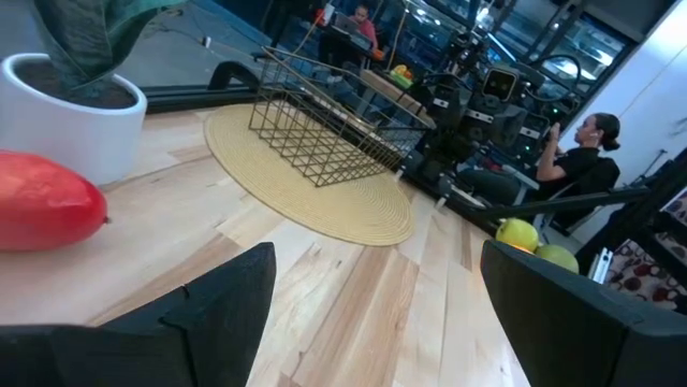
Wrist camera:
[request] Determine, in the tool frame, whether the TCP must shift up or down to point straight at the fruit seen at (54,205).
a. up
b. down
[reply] b
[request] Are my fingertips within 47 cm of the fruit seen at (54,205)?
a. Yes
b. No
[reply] a
